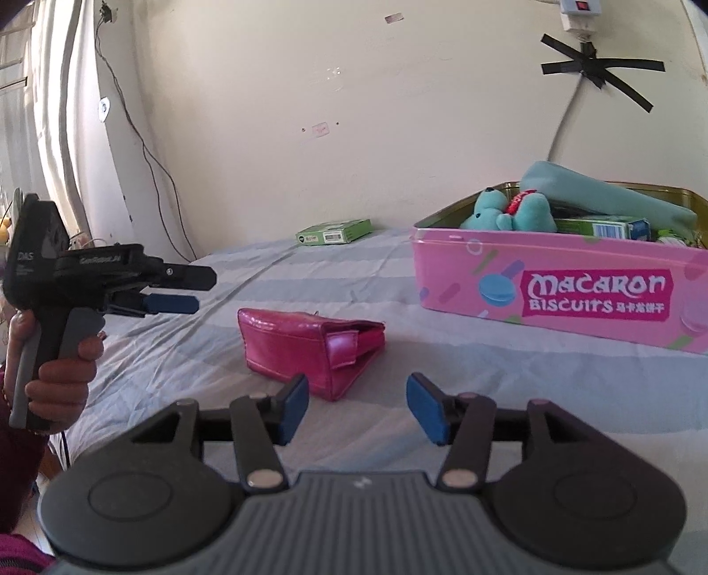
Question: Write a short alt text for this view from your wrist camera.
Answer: A robot gripper facing a pink pouch on a striped cloth, beside a filled pink box and a hand-held black tool.

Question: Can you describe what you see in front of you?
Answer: A shiny dark pink pouch lies on a striped cloth in front of your gripper, with a pink box of assorted items on the right, a small green box near the wall, and a hand holding a black clamp-like tool on the left.

Question: Which is closer to the camera if you compare the teal plush located at (535, 214) and pixel (302, 33)?
Answer: the teal plush located at (535, 214)

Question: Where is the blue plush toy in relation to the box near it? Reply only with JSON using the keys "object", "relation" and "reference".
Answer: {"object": "blue plush toy", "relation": "in", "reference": "pink box"}

